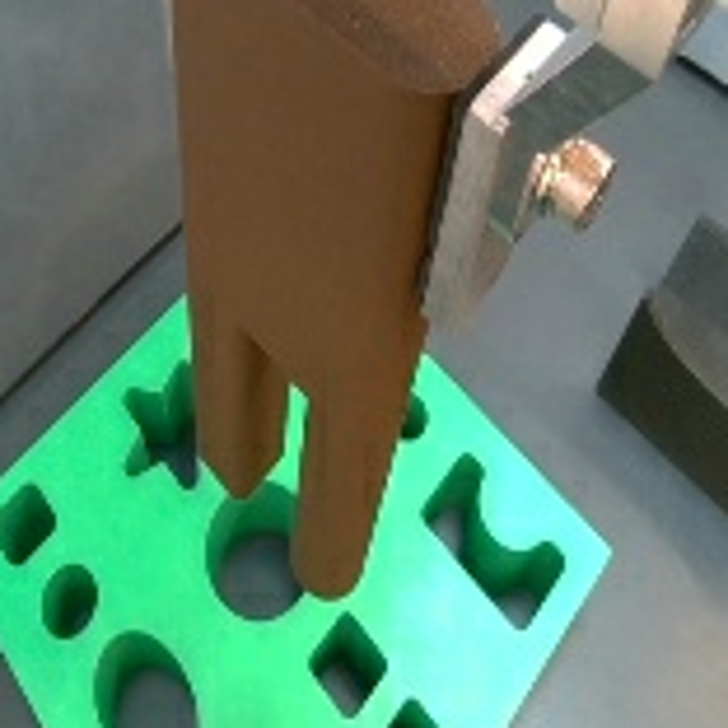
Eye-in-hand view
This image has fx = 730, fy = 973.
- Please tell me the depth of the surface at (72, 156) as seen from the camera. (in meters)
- About 0.427 m
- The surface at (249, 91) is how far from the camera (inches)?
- About 5.4 in
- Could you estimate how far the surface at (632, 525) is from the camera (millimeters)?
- About 426 mm
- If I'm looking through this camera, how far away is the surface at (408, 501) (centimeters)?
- About 36.5 cm
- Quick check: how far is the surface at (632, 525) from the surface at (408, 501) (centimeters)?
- About 14.0 cm
